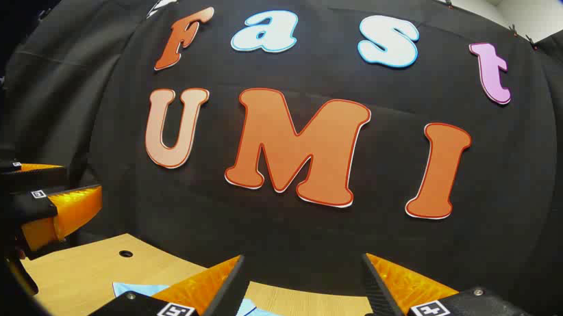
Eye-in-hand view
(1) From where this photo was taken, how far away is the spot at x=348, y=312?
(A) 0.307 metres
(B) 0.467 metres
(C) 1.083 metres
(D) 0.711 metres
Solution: (B)
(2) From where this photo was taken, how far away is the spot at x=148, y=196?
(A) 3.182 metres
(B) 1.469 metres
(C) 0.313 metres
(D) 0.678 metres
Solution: (D)
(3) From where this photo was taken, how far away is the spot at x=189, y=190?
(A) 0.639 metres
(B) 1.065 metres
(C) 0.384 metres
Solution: (A)
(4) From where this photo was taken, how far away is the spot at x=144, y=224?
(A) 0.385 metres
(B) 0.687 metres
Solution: (B)
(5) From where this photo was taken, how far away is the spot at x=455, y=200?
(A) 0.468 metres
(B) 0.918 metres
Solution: (A)
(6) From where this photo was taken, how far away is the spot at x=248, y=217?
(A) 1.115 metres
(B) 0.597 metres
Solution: (B)
